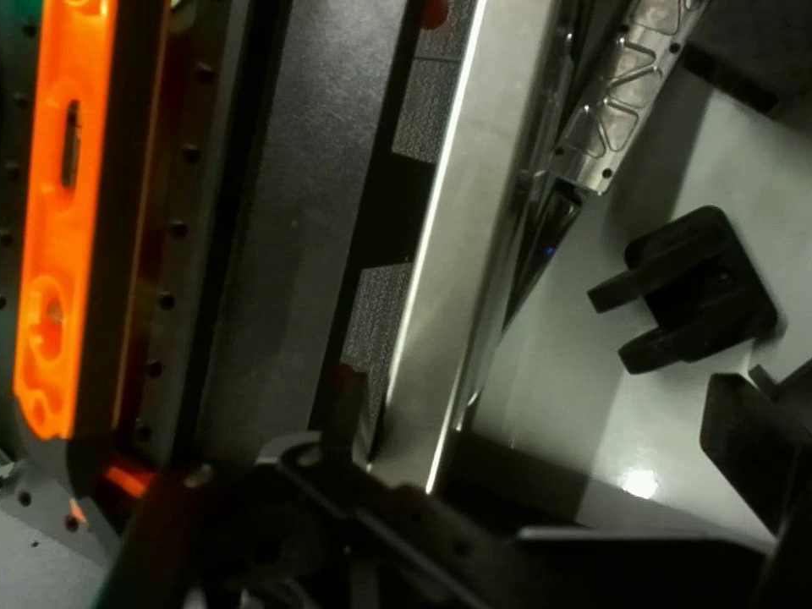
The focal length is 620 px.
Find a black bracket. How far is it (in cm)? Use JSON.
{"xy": [693, 276], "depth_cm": 17.5}
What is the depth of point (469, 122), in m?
0.137
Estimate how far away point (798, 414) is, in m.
0.156
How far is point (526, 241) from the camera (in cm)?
17.8
